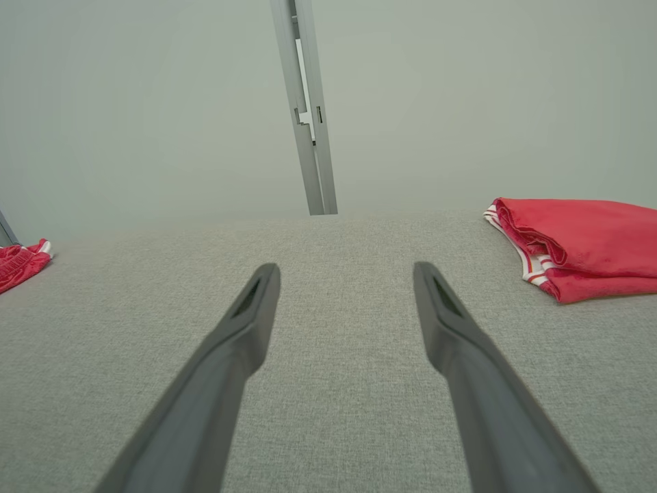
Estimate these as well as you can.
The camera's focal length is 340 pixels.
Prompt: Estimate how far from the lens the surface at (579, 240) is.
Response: 0.296 m.

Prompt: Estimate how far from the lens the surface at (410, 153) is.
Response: 0.762 m.

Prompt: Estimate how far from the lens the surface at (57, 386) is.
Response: 0.280 m.

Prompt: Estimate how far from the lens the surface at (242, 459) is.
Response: 0.210 m.

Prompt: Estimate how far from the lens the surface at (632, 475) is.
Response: 0.169 m.

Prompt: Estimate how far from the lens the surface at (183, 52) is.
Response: 0.742 m.

